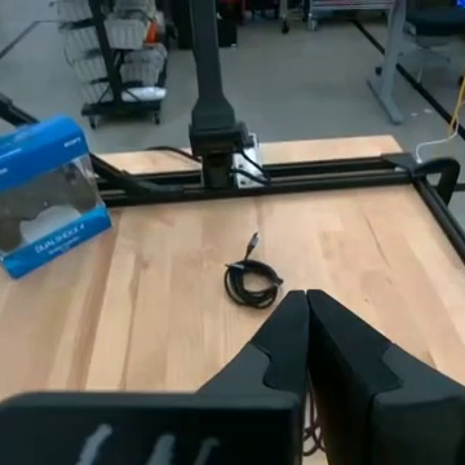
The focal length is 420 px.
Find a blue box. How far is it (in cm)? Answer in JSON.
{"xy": [21, 176], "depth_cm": 54.4}
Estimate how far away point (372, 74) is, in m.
3.164
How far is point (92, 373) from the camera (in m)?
0.497
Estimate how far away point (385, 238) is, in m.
0.665
